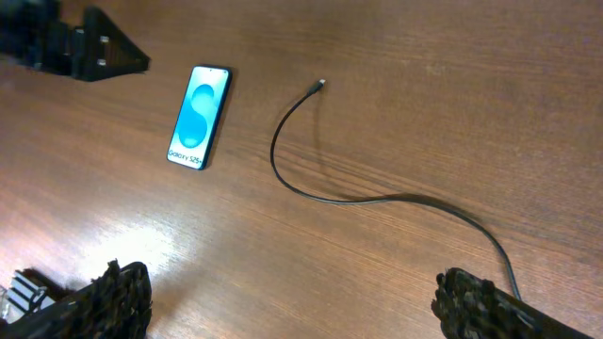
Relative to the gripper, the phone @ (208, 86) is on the left.
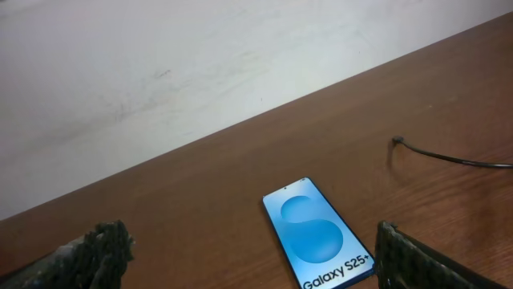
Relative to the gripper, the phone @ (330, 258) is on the right.
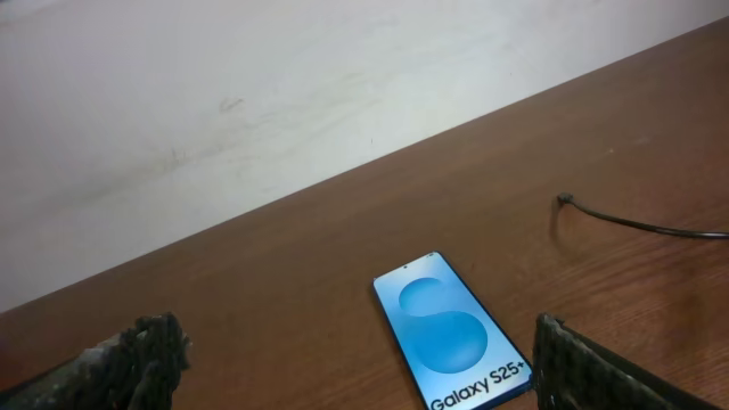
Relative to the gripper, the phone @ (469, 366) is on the right.
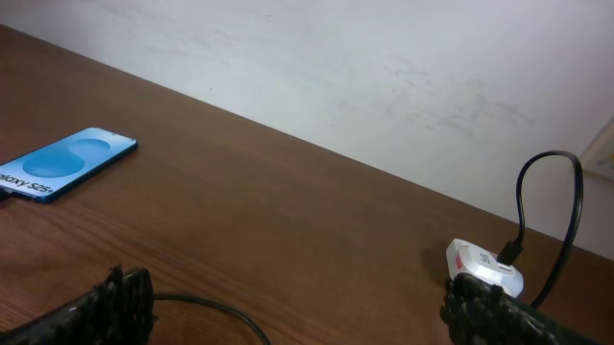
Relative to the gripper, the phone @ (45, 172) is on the left.
